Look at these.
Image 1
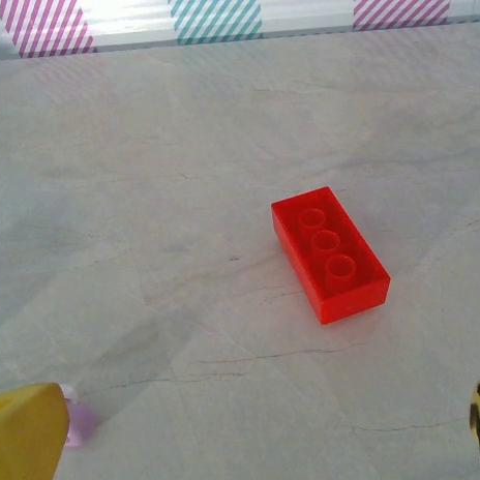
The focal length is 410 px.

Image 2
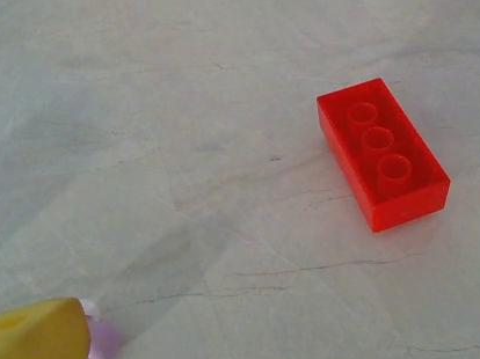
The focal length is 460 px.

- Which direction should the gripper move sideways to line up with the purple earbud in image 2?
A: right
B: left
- B
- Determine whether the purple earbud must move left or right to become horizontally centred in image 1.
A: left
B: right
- B
